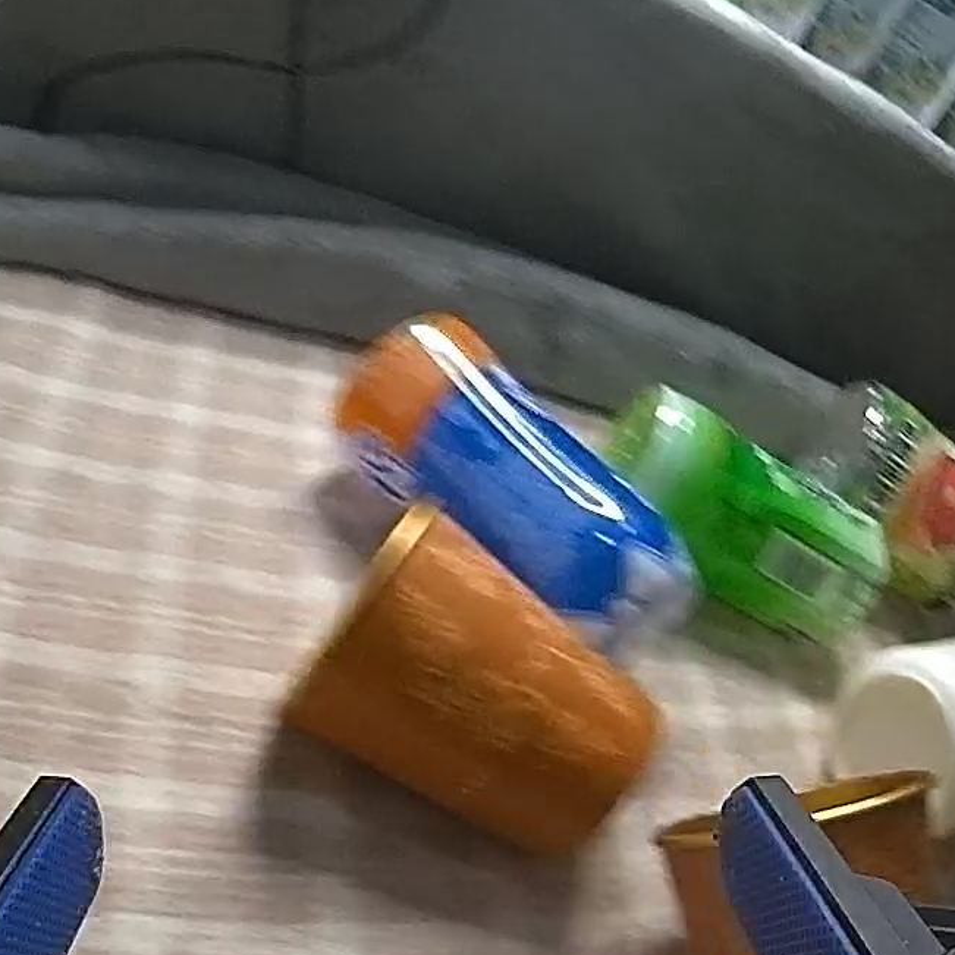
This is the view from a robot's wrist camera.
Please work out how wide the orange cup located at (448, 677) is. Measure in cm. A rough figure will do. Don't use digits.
six centimetres
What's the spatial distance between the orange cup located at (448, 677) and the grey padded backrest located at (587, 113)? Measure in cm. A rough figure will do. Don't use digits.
twenty-eight centimetres
